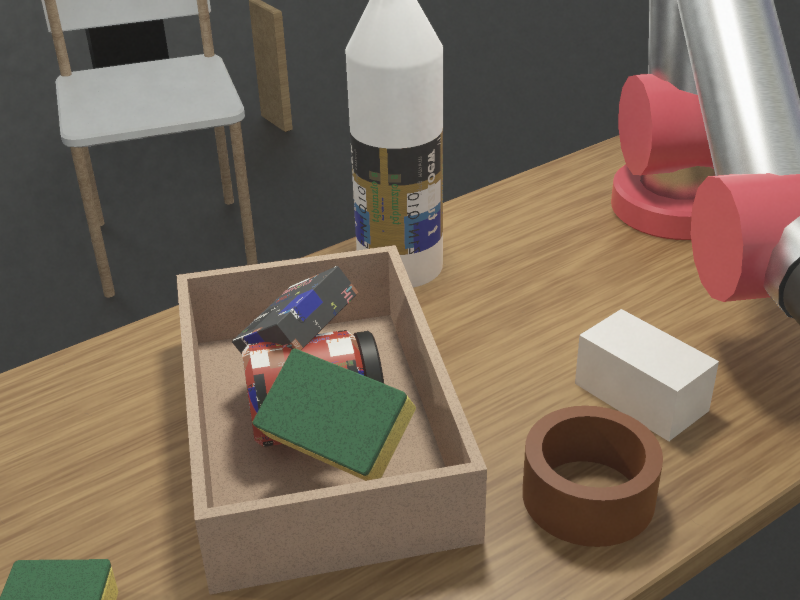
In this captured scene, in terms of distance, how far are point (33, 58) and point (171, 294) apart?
6.115 ft

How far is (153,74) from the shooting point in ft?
8.88

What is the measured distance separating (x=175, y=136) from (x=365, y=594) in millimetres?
2925

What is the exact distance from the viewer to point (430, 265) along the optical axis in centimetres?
102.2

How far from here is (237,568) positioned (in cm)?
71.0

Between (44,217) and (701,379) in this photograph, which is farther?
(44,217)

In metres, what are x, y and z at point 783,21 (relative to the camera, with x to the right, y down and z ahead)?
(1.566, -1.137, 4.190)

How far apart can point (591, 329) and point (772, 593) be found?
1.22m

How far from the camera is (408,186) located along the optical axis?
3.142 ft

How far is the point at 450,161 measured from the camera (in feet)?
10.67

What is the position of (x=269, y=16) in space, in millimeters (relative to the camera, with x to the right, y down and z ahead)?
(-412, -896, 3242)

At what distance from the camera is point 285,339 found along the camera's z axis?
802mm

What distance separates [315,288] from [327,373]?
0.313 ft

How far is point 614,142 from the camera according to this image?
4.182 feet

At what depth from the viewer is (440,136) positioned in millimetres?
958

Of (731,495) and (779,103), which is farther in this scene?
(779,103)

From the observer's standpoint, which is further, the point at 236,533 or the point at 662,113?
the point at 662,113
